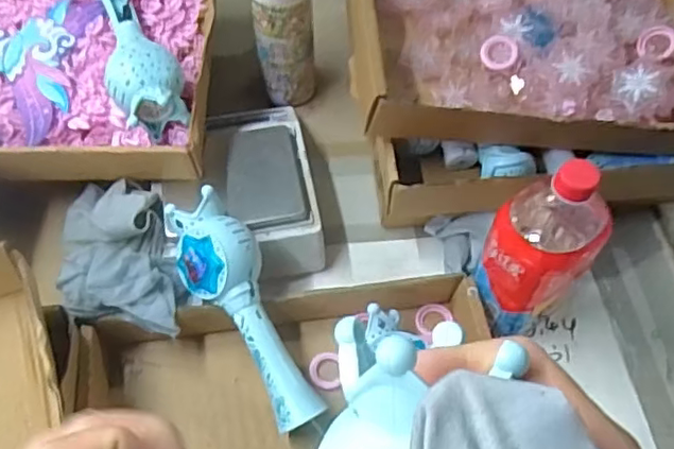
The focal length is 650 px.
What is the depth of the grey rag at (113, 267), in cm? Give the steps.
Endpoints: (126, 180), (126, 321)
Physical size ≈ 14.0 cm
Size in the image = 321 − 180 = 141 px
Depth = focal length × physical size / size in the image = 650 × 14.0 / 141 = 64.5 cm
